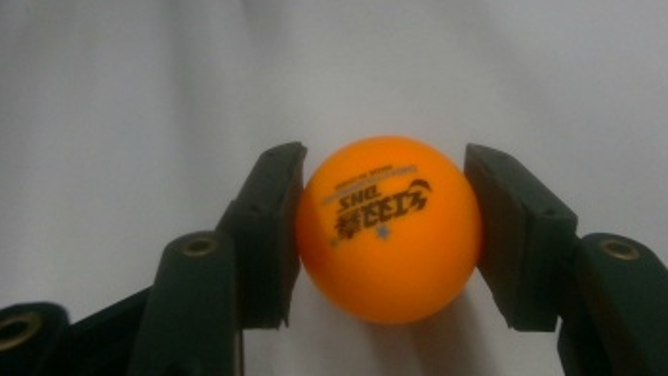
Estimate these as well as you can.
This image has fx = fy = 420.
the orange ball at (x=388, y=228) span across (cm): 3.2
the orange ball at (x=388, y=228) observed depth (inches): 2.5
